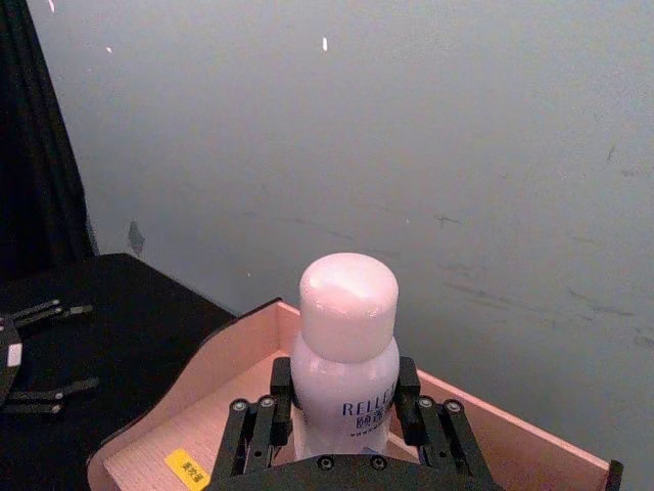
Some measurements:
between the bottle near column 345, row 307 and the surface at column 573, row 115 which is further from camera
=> the surface at column 573, row 115
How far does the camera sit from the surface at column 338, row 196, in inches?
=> approx. 16.2in
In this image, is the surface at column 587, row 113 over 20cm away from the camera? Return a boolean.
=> true
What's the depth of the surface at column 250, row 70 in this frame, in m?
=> approx. 0.435m
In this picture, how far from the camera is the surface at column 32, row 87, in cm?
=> approx. 77.1cm
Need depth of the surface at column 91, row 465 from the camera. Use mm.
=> approx. 278mm
